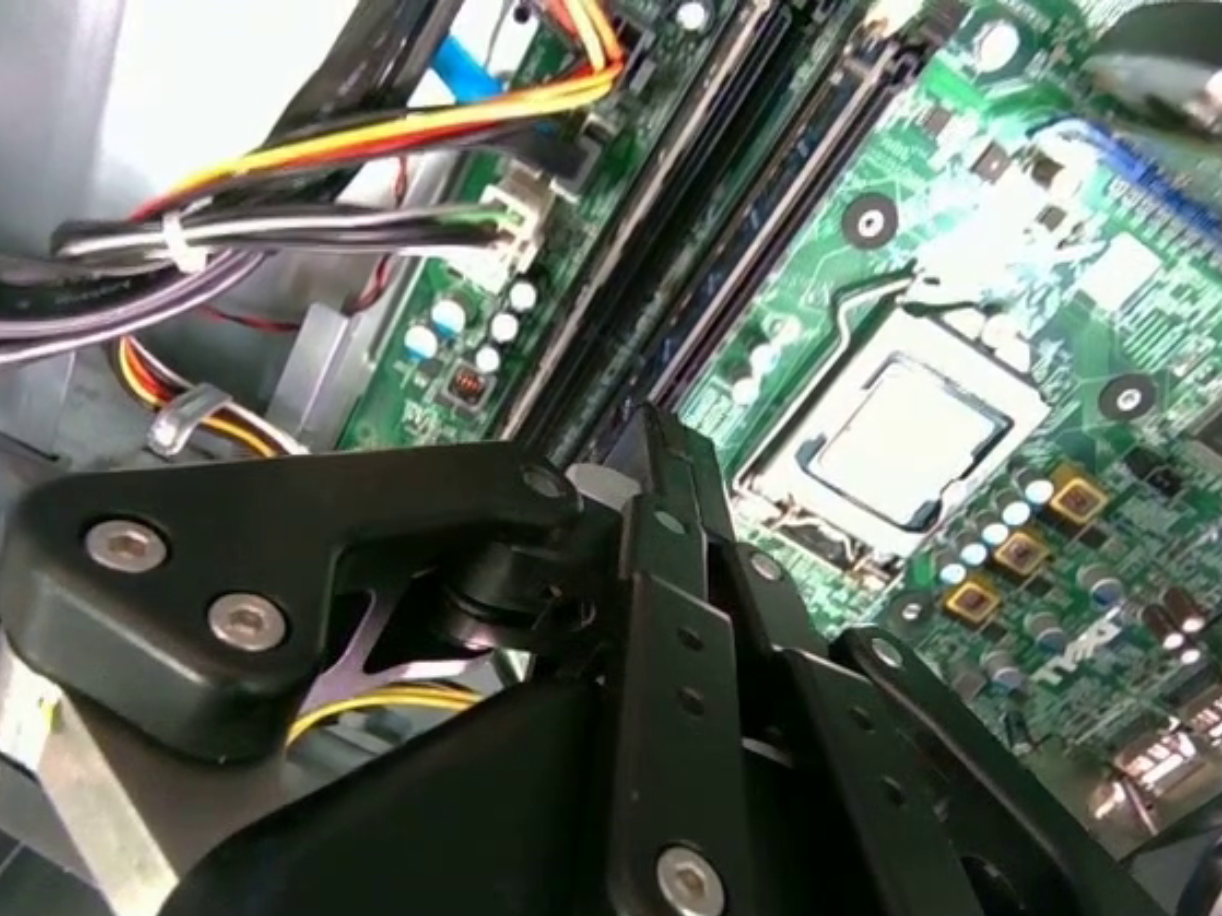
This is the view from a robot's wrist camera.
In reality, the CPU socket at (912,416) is 6 cm wide.
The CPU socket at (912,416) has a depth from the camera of 20 cm.
